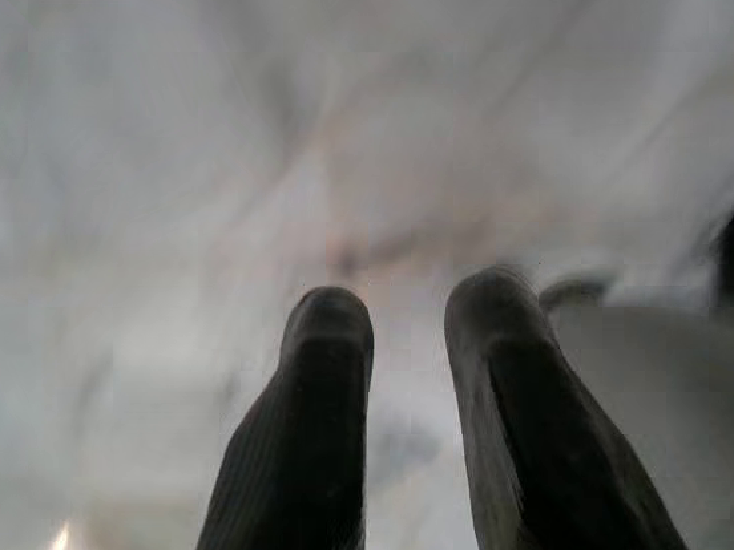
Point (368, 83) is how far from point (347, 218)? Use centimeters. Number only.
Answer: 14.7
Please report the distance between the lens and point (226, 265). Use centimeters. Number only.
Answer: 63.3
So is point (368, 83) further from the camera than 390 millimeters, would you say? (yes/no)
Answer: yes
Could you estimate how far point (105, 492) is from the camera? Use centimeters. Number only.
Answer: 80.1
